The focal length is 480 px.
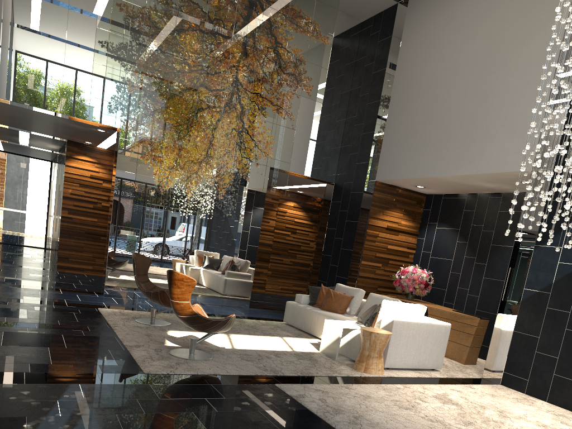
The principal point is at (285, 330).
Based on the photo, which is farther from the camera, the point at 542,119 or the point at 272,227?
the point at 272,227

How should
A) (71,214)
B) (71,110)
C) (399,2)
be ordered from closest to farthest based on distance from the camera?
(71,110), (399,2), (71,214)

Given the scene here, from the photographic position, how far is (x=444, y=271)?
9042mm

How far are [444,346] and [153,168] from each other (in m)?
5.68

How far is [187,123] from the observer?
7581 mm

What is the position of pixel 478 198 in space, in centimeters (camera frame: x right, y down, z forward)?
(339, -232, 846)

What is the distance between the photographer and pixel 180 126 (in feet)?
24.7

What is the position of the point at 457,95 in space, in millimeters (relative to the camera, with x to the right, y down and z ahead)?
(2618, -3582, 7342)

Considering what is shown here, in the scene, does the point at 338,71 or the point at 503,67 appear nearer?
the point at 503,67

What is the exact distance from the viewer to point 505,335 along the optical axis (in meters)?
6.40

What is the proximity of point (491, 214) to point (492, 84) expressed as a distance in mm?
2140

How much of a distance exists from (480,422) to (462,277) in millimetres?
4654

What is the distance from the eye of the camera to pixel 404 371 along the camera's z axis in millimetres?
6269

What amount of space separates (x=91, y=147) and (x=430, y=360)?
8504mm

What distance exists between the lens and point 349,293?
7.91 meters

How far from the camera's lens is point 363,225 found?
9180 millimetres

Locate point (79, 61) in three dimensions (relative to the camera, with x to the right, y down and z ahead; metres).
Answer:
(-3.22, -4.18, 7.49)

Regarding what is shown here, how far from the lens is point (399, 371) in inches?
245

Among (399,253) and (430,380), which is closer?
(430,380)

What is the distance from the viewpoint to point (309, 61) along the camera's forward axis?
27.2ft

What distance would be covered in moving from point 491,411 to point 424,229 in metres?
5.40

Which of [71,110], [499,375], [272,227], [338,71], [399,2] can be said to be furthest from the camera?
[272,227]

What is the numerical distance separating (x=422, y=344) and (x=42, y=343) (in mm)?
4496
